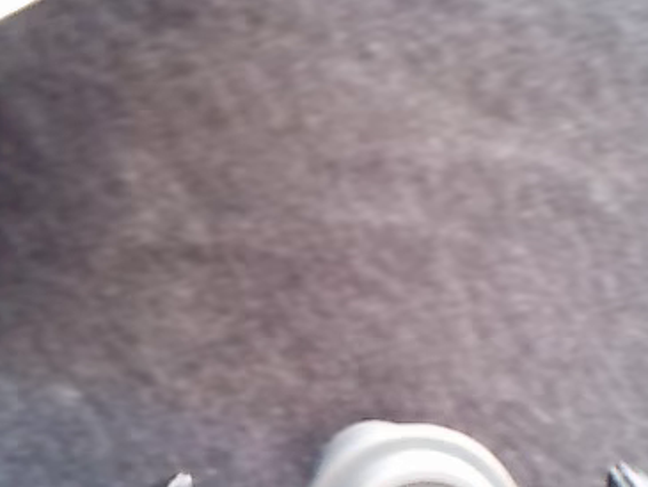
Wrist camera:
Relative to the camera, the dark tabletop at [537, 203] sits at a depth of 16.0 centimetres.
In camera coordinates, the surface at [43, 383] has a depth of 14.8 centimetres.
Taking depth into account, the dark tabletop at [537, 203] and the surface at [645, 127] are 2.8 centimetres apart.
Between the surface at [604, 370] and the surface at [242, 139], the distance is 8.7 centimetres.
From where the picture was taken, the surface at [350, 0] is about 15.4 centimetres away.
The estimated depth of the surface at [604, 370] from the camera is 16.2 centimetres.
